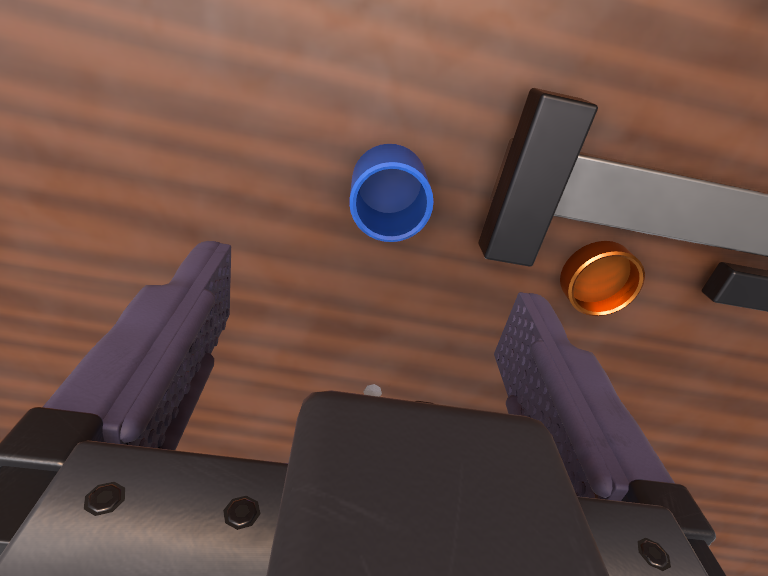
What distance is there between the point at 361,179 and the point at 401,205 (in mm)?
46

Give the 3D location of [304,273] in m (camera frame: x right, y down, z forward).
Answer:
(-0.048, -0.009, 0.277)

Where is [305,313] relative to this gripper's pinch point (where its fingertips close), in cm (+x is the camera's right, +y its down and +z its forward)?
(-4.6, 1.1, 13.4)

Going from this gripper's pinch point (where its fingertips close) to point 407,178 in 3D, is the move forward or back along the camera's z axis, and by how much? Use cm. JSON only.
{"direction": "forward", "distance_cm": 8.8}

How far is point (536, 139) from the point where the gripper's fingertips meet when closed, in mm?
120

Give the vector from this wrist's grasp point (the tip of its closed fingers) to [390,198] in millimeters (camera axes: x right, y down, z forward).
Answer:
(7, -54, 93)

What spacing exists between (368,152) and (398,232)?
0.146 ft

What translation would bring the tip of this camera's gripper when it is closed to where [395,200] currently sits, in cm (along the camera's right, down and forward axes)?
(1.0, -5.3, 9.4)

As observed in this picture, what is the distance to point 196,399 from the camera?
0.121 m

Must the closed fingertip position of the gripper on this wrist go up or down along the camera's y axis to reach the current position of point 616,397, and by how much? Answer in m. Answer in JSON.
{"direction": "down", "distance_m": 0.022}

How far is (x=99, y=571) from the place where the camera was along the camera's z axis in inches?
2.11

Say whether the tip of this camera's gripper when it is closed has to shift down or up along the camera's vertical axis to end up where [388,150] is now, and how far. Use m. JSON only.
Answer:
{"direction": "up", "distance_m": 0.073}

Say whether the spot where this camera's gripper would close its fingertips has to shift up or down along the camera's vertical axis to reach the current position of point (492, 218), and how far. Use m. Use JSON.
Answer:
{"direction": "up", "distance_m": 0.042}

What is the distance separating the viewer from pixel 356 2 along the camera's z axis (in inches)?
8.14

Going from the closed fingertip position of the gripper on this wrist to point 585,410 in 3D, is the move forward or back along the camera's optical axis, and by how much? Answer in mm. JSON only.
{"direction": "back", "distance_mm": 48}

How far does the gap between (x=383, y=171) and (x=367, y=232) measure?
1.54 inches

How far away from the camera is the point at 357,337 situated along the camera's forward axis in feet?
0.994

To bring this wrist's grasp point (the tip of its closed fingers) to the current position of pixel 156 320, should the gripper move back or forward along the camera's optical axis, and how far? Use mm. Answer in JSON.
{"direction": "back", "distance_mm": 51}

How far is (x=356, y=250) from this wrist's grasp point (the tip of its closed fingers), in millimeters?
116

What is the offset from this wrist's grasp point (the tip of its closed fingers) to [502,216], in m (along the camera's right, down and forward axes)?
(0.064, -0.042, 0.077)
